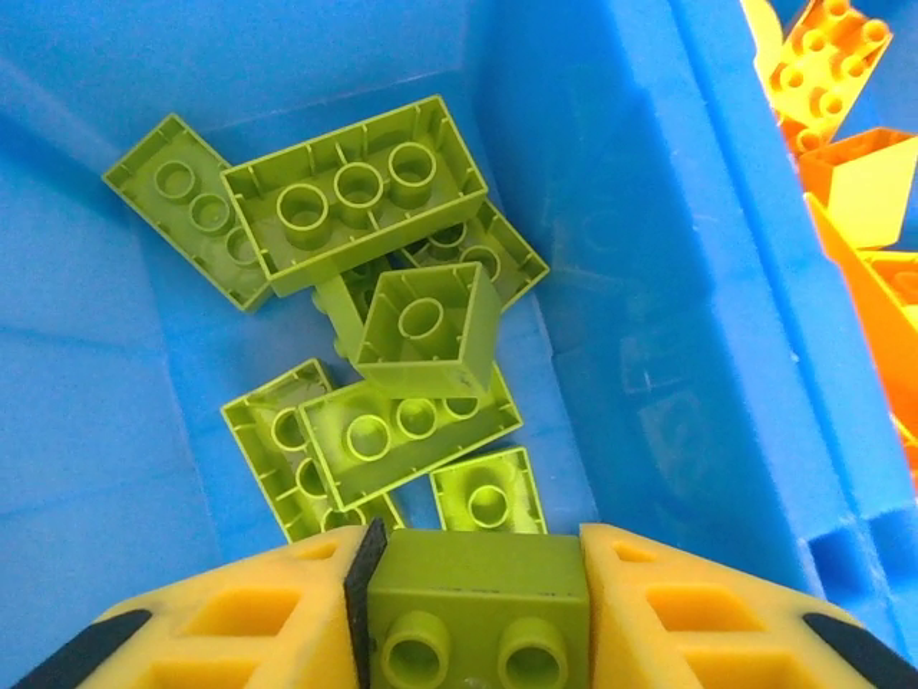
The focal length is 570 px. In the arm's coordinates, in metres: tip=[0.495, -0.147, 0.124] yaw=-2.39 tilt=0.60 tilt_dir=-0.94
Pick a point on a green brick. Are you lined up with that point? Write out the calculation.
Green brick: pixel (482, 617)
Spot straight below the gripper: (473, 557)
Gap right in the image: about 0.000 m
Gap up in the image: about -0.004 m
Image right, in the arm's axes = (cos(yaw), sin(yaw)) = (cos(-2.39), sin(-2.39)) = (-0.731, -0.683)
Image up, in the arm's axes = (-sin(yaw), cos(yaw)) = (0.683, -0.731)
Move = gap right * image right + gap up * image up = 0.000 * (-0.731, -0.683) + (-0.004) * (0.683, -0.731) = (-0.003, 0.003) m
New position = tip + move = (0.495, -0.147) + (-0.003, 0.003) = (0.492, -0.144) m
Length of the move = sqrt((-0.003)^2 + 0.003^2) = 0.004 m
Lined up (within 0.02 m)? 0.004 < 0.02, so yes
